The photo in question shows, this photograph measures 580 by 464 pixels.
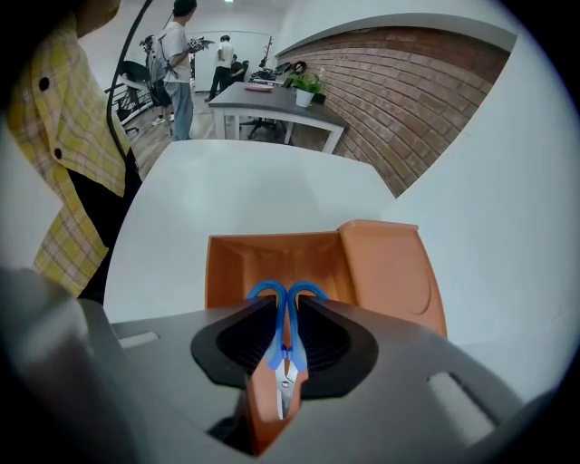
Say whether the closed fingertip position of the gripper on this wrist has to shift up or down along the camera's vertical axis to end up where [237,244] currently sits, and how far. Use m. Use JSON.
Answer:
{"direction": "up", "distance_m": 0.038}

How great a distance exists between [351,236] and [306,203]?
12.4 cm

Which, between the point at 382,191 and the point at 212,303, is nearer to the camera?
the point at 212,303

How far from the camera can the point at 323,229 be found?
223 millimetres

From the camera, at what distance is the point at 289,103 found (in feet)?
2.125

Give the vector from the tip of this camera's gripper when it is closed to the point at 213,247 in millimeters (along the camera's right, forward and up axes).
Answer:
(-57, 0, 38)

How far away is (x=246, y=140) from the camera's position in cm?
162.5

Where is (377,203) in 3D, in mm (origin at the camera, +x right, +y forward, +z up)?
(222, 304, 66)

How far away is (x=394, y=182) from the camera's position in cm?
50.2

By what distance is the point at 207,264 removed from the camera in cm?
9.5

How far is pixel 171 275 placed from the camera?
0.134 metres

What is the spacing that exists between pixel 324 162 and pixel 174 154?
1.179 feet

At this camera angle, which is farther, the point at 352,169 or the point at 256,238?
the point at 352,169

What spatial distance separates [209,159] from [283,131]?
2.203 metres

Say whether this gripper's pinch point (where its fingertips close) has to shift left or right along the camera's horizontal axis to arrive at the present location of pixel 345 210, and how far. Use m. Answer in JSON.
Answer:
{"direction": "right", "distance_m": 0.120}

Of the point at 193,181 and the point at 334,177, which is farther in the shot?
the point at 334,177

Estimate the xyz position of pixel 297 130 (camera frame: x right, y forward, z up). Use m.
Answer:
(0.106, 1.446, 1.221)

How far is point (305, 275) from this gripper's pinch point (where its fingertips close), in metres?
0.071

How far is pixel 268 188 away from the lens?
0.770 feet

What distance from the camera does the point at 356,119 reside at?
2.082 ft

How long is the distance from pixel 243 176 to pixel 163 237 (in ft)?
0.545

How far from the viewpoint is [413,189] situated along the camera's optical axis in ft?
0.924

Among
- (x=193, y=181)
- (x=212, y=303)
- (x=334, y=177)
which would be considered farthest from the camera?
(x=334, y=177)

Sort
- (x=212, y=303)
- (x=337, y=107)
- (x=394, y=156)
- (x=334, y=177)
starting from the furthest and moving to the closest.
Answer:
(x=337, y=107)
(x=394, y=156)
(x=334, y=177)
(x=212, y=303)

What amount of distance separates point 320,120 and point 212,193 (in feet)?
2.606

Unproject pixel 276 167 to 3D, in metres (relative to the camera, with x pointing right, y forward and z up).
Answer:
(-0.025, 0.269, 0.131)

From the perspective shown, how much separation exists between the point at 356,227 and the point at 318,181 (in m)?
0.178
